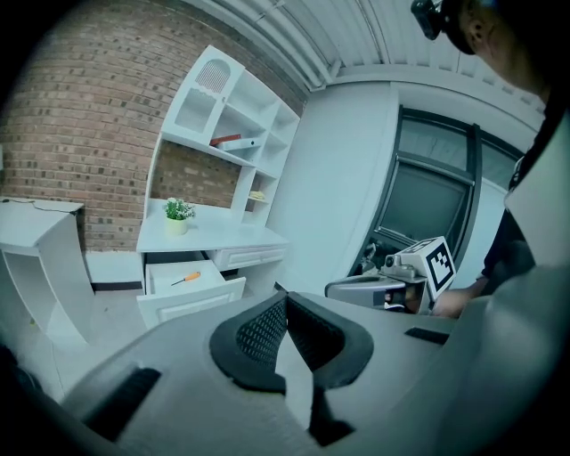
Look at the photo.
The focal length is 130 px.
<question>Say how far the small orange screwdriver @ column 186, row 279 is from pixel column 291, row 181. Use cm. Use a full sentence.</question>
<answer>Measured point to point, the small orange screwdriver @ column 186, row 279 and pixel column 291, row 181 are 132.5 centimetres apart.</answer>
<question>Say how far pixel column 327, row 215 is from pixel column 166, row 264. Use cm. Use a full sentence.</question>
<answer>Measured point to point, pixel column 327, row 215 and pixel column 166, row 264 are 124.0 centimetres apart.</answer>
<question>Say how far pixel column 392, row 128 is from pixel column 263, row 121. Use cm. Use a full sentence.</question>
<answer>Measured point to point, pixel column 392, row 128 and pixel column 263, row 121 are 117.1 centimetres apart.</answer>
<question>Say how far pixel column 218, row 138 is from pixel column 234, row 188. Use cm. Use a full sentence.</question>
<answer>Measured point to point, pixel column 218, row 138 and pixel column 234, row 188 are 55.2 centimetres apart.</answer>
